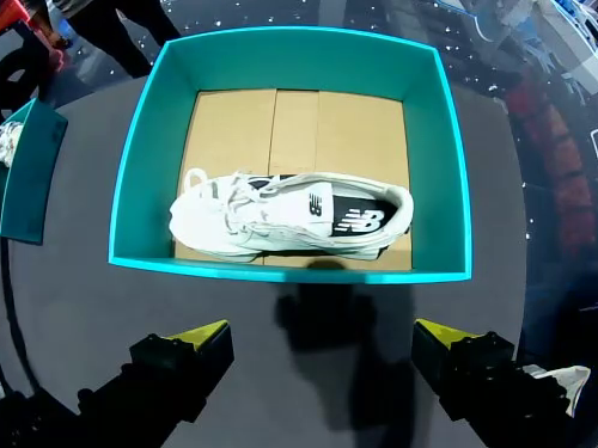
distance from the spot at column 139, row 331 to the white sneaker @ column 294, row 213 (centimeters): 33.3
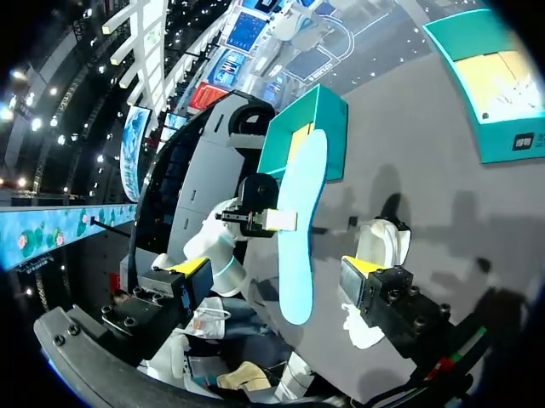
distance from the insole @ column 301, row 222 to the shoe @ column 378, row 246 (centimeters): 20.0
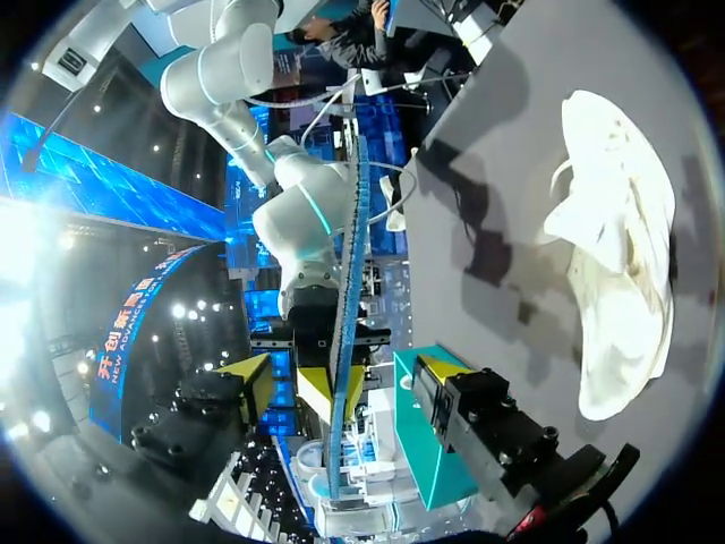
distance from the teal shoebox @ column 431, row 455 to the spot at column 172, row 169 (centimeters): 567.4
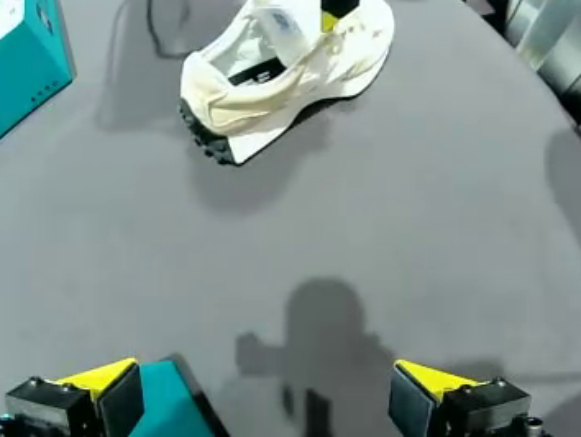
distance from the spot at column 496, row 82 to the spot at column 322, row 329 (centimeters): 39.9
